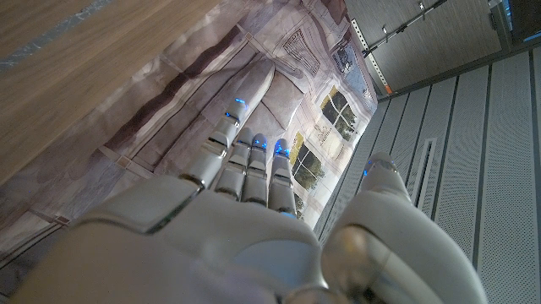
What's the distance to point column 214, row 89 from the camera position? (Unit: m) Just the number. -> 0.595
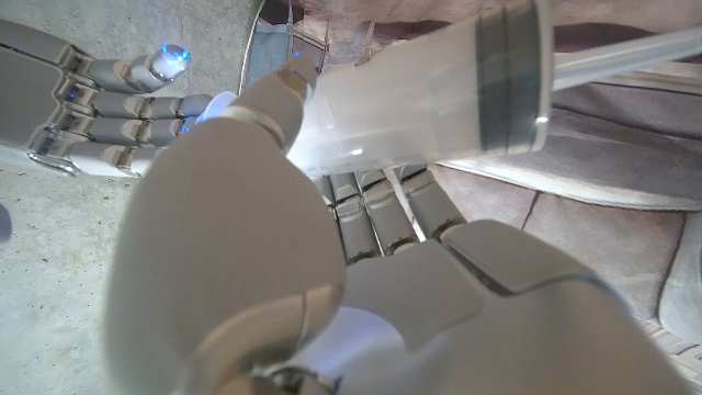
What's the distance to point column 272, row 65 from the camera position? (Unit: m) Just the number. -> 0.781
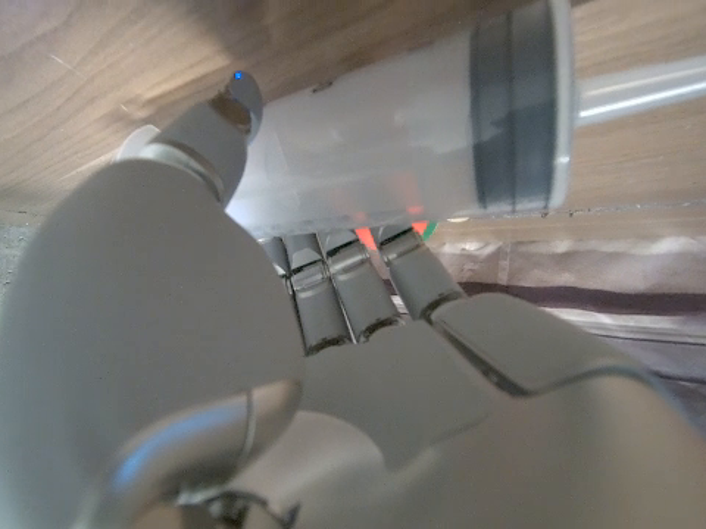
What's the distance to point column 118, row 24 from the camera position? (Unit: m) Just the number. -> 0.100
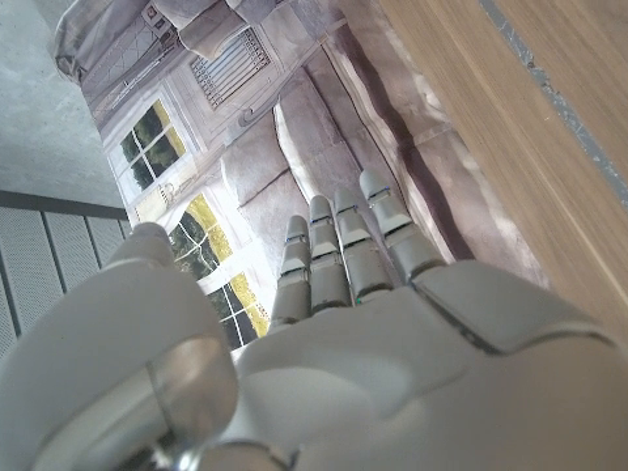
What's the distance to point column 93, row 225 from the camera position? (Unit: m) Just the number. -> 1.503
